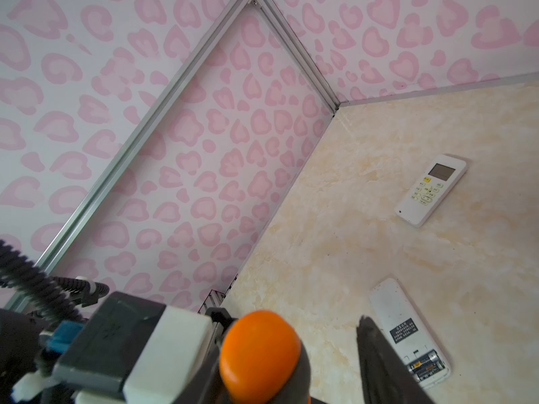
To move the white remote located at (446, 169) toward the middle of the image, do I slide it right or left? left
To back away from the white remote, should the gripper move toward the right or left side of the image? left
